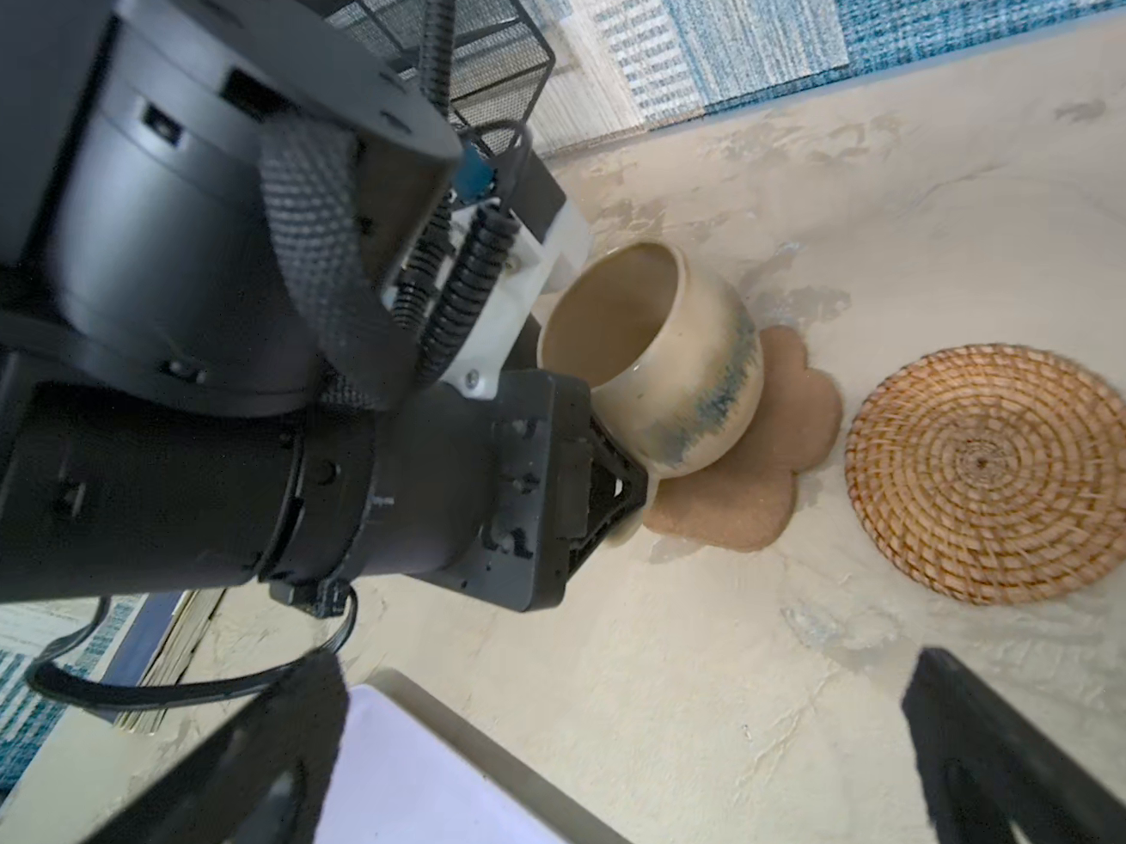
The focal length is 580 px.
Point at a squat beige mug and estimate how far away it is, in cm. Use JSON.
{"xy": [660, 359], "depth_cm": 23.2}
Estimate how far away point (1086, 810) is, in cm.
6.3
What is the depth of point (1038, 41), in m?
0.351
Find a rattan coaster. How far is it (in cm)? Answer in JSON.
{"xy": [998, 475], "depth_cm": 23.2}
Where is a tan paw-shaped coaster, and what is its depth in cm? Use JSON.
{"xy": [770, 465], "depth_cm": 28.6}
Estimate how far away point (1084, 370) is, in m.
0.237
